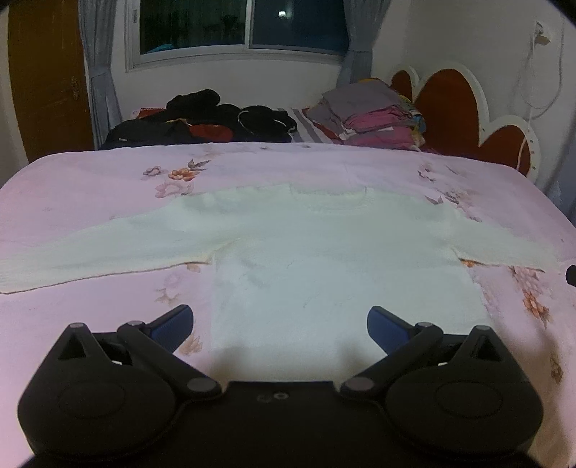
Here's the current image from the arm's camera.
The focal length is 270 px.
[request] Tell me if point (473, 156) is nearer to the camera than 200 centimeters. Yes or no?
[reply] Yes
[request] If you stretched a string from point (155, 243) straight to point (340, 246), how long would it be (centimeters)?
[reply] 25.6
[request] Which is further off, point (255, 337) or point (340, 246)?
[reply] point (340, 246)
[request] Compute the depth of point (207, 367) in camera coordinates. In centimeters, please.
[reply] 22.7
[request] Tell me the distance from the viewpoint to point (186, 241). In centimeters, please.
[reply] 34.9
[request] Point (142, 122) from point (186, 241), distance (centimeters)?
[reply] 102.7
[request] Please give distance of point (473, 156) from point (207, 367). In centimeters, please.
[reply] 154.1
